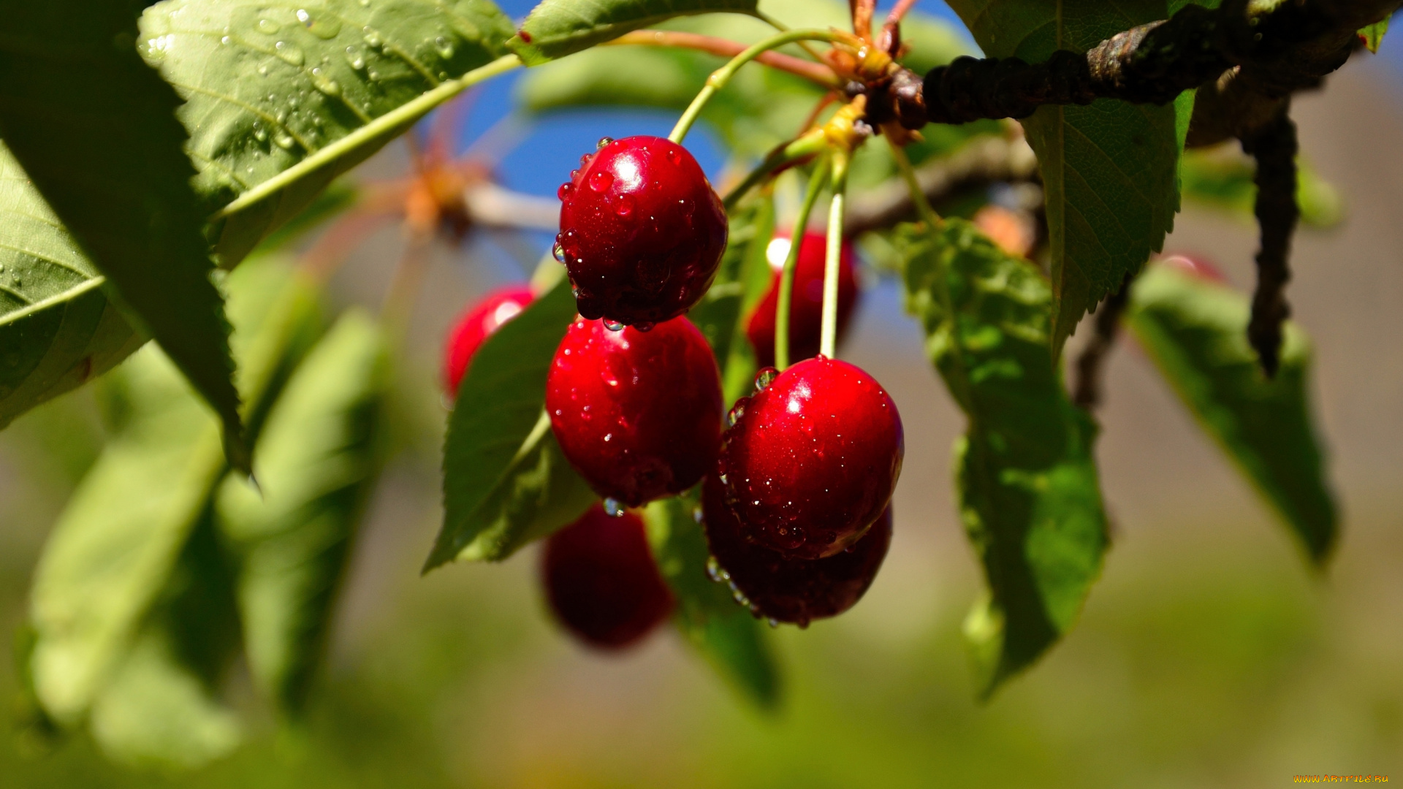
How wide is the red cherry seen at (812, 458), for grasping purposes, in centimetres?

roughly 2.1 centimetres

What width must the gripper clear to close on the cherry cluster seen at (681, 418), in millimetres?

roughly 34 millimetres

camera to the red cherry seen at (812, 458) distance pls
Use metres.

roughly 0.133 metres

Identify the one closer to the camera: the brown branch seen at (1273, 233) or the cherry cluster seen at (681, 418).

the cherry cluster

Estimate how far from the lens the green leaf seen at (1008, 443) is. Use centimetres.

roughly 17.6 centimetres

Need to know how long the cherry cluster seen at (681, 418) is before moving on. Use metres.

roughly 0.056 metres

